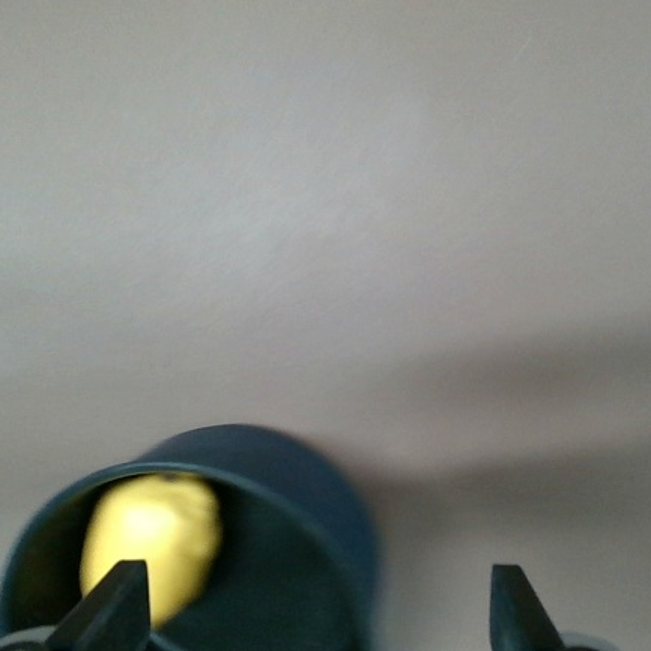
To point right at the pot at pixel (269, 630), I need to shift 1.6 inches left and 4.3 inches down.
Along the tool axis, the pot at pixel (269, 630) sits beyond the tool tip by 5.9 inches.
